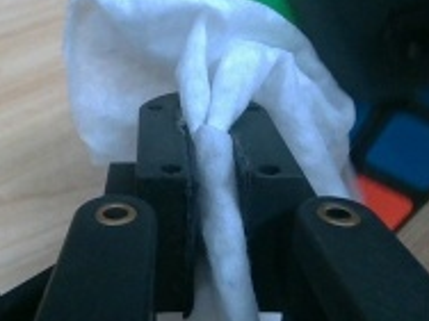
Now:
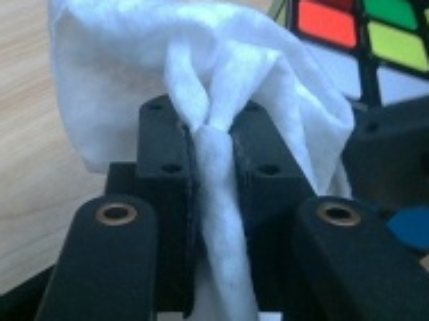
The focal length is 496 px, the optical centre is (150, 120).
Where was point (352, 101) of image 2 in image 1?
moved
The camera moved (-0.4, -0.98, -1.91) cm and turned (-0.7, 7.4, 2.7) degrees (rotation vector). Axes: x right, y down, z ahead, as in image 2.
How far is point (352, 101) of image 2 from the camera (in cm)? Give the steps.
Same point in image 1: it moved, so can't triangulate
Depth ~ 8.9 cm
